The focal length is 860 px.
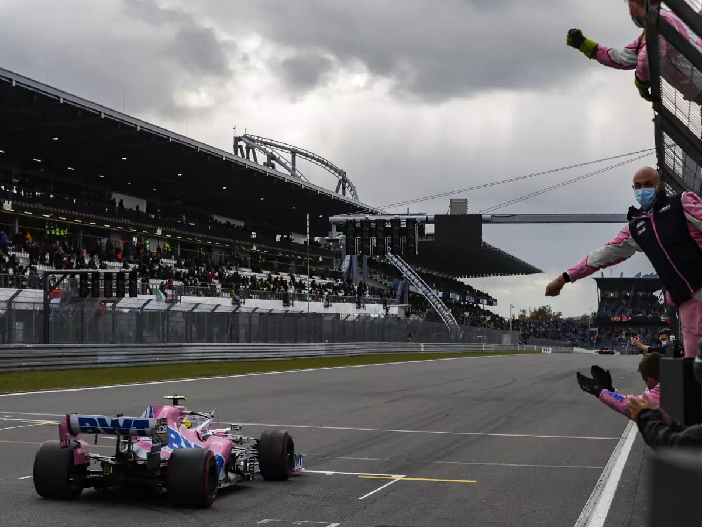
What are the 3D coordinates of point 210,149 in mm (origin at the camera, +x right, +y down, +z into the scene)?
(-8214, -6643, 50500)

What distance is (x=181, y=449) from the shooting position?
694 cm

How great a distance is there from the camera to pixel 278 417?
14078mm

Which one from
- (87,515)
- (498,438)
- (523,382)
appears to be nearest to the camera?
(87,515)

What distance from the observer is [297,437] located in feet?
38.7

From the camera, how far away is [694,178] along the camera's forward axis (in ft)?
29.5

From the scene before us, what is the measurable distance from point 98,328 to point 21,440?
61.1 feet

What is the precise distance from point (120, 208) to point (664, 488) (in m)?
52.8

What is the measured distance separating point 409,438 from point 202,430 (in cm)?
466

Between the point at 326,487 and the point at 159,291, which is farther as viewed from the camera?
the point at 159,291

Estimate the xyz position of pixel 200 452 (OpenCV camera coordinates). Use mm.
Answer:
(-1202, 1516, 6930)

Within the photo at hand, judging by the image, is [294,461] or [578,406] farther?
[578,406]

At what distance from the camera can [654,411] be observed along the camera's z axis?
264 cm

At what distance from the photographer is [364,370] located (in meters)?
30.7

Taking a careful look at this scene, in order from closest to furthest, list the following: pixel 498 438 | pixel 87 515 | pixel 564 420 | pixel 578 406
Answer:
pixel 87 515, pixel 498 438, pixel 564 420, pixel 578 406

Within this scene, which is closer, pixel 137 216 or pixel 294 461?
pixel 294 461

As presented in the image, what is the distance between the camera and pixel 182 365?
31531mm

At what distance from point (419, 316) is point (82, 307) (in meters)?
46.5

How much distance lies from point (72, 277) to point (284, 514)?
31304mm

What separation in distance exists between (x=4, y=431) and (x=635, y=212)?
9.72 metres

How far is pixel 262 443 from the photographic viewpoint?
8.42m

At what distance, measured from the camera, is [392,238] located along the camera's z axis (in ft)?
107

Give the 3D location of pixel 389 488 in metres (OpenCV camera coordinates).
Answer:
(0.36, 2.09, 8.02)
